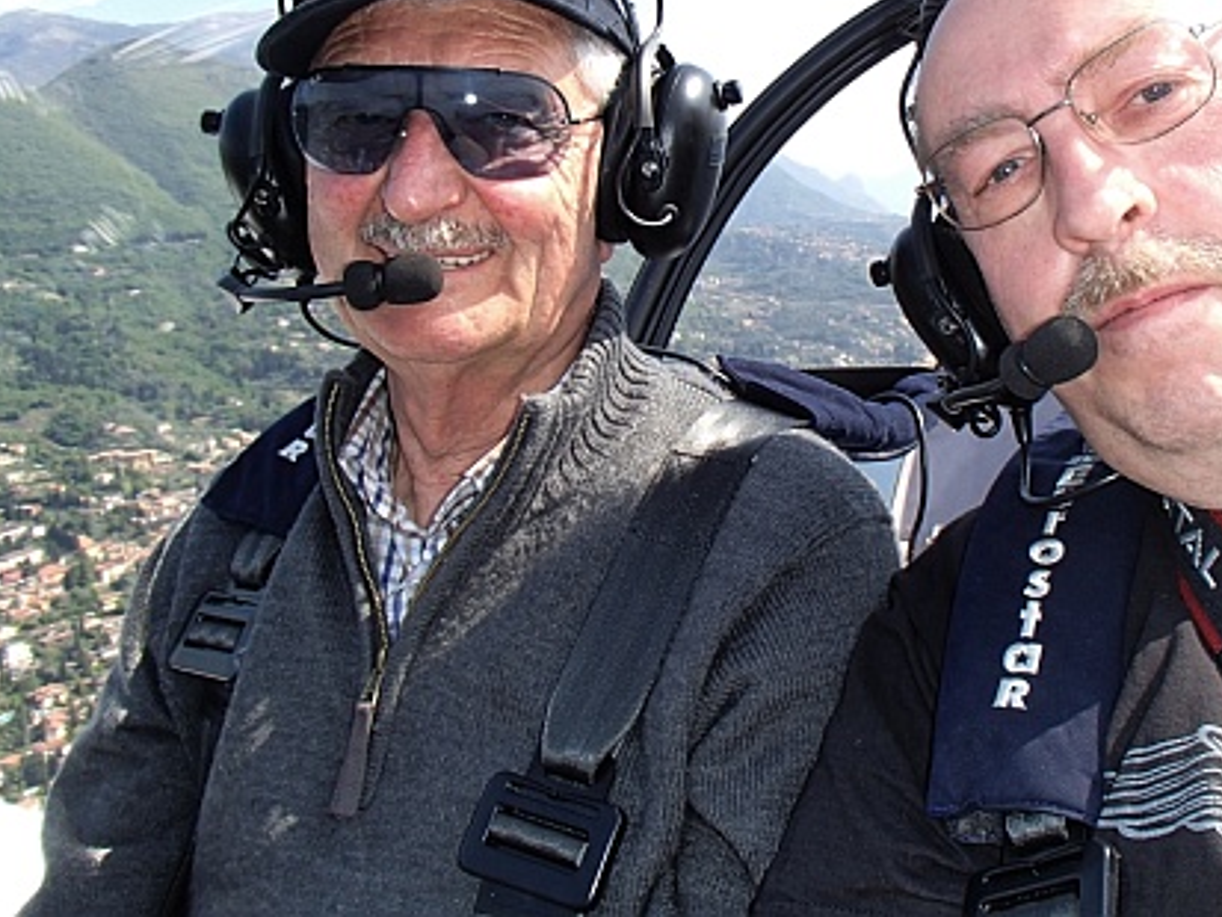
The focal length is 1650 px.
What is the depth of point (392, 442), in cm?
82.7
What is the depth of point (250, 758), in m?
0.71
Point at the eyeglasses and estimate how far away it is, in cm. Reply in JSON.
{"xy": [1096, 102], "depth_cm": 62.2}
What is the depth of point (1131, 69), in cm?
61.6
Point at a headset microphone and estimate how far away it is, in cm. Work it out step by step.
Position in the image: (356, 285)
Edges: (220, 285), (439, 279)
Apparent span = √((439 − 220)² + (285 − 279)²) = 219 px
Actual span ≈ 9.6 cm
Distance from the camera = focal length × actual span ÷ apparent span = 1650 × 9.6 ÷ 219 = 72.3 cm
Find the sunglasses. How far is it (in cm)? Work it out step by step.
Position in the image: (451, 102)
Edges: (291, 110), (596, 119)
Apparent span = √((596 − 291)² + (119 − 110)²) = 305 px
Actual span ≈ 13.9 cm
Distance from the camera = focal length × actual span ÷ apparent span = 1650 × 13.9 ÷ 305 = 75.2 cm
